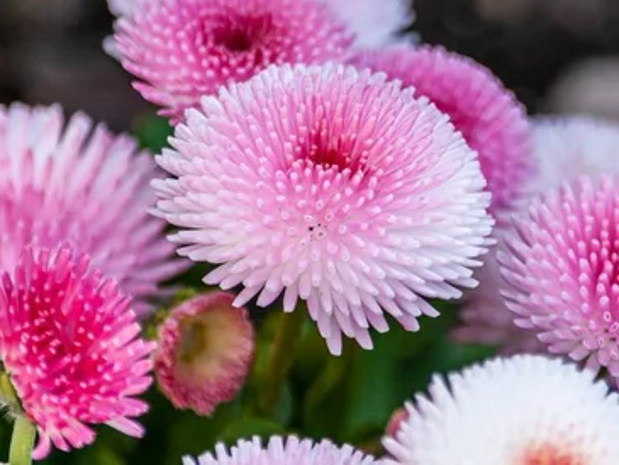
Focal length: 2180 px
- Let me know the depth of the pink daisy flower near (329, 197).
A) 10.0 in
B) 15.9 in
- A
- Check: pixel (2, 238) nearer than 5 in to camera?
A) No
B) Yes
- A
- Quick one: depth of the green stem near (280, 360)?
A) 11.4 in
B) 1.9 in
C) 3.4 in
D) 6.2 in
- A
